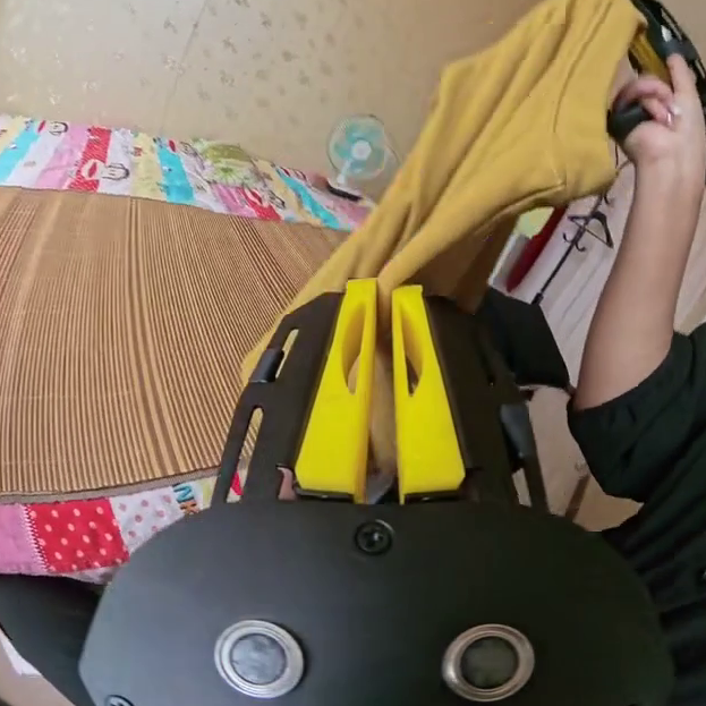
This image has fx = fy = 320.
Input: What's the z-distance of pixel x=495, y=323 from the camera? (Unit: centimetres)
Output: 84 cm
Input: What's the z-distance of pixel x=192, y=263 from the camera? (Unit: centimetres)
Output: 73 cm
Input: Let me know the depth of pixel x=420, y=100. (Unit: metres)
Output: 1.78 m
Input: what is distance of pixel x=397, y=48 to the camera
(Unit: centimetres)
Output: 139 cm
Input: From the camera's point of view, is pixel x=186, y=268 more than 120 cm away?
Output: No
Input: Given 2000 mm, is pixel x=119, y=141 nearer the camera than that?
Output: Yes
